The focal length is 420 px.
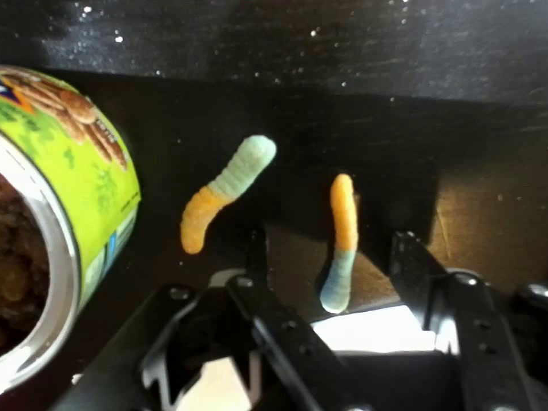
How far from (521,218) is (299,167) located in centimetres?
9.0

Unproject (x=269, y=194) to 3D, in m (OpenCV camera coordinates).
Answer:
(-0.002, -0.004, 0.158)

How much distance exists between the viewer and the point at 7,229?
0.122m

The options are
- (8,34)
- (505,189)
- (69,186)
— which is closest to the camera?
(69,186)

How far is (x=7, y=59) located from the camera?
5.42 inches

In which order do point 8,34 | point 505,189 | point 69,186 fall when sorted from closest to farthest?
point 69,186 < point 8,34 < point 505,189

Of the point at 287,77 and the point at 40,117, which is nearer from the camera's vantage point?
the point at 40,117

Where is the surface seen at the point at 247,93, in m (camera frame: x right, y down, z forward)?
(-0.009, -0.039, 0.146)

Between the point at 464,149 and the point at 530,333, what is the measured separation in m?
0.068

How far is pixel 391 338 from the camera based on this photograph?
182 millimetres

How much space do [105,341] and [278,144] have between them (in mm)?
112

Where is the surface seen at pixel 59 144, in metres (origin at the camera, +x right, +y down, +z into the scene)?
(-0.054, -0.016, 0.104)

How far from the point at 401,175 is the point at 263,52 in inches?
2.65

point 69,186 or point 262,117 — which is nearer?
point 69,186

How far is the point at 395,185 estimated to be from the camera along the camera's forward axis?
0.160 metres

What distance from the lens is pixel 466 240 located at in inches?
6.65

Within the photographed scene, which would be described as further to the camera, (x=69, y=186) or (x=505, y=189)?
(x=505, y=189)

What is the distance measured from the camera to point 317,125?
15.1cm

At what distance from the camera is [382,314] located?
17.8 cm

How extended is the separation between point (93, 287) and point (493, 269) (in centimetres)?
15.2

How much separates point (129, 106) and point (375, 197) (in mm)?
96

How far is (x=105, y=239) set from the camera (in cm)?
11.9

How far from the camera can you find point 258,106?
148 millimetres
